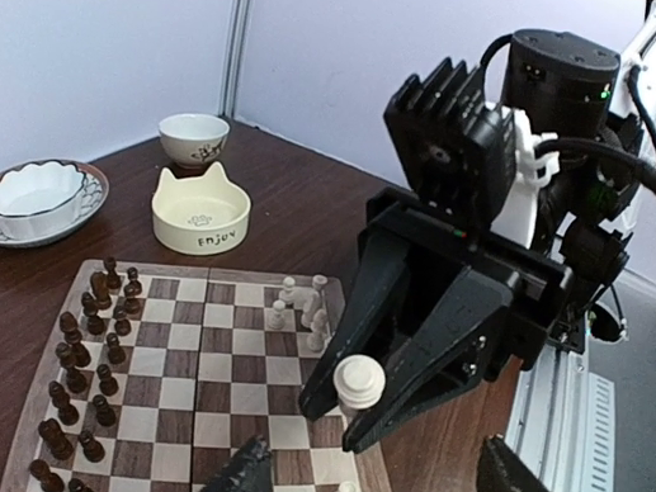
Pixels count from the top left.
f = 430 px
(1) how much to move the arm left or right and up or down so it lines up with the pawn at (51, 483)
Solution: Slide 213 mm to the left and 141 mm down.
(2) Tell me if the board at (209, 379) is further right than the fingers.
Solution: no
